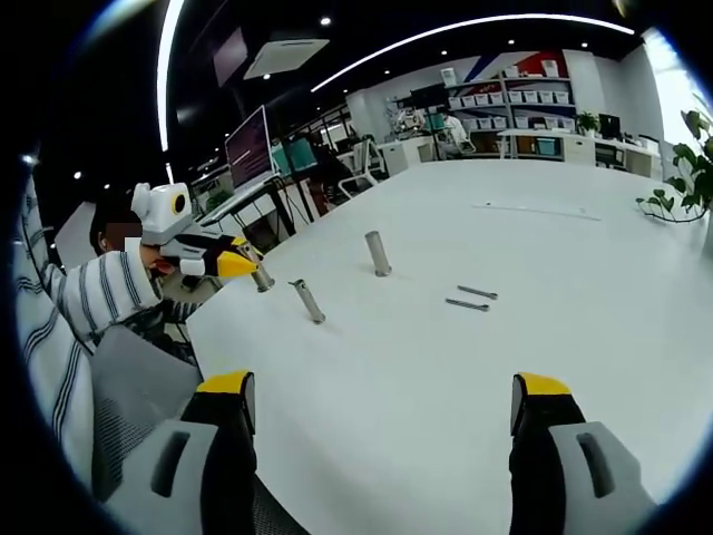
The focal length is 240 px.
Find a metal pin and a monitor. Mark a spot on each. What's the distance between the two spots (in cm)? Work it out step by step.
Metal pin: pixel (374, 244), depth ≈ 32.0 cm
Monitor: pixel (248, 144), depth ≈ 63.8 cm
Difference in the image plane ≈ 57.8 cm
Depth difference = 63.8 − 32.0 = 31.8 cm
Straight-line distance = √(difference in the image plane² + depth difference²) = √(57.8² + 31.8²) = 66.0 cm
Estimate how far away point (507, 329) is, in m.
0.201
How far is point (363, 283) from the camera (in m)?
0.344
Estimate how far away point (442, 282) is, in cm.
29.2
